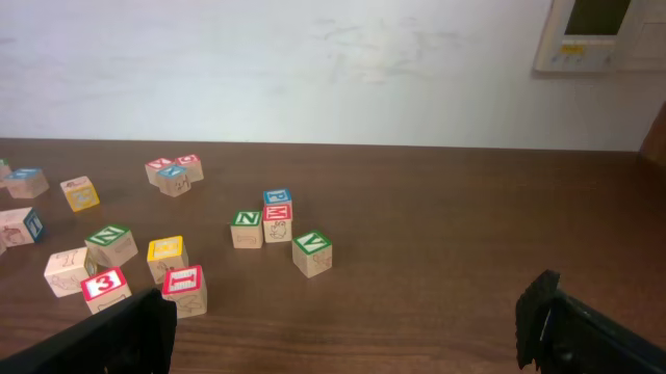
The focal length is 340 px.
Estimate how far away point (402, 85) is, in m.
0.573
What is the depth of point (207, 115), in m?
0.606
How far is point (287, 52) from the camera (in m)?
0.550
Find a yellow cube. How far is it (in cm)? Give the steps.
Pixel: (79, 191)
Edges: (74, 178), (85, 208)
Span in the image = √((85 − 74)² + (208 − 178)²) = 32 px
True span ≈ 4.0 cm
Depth = focal length × true span ÷ span in the image = 340 × 4.0 ÷ 32 = 42.5 cm
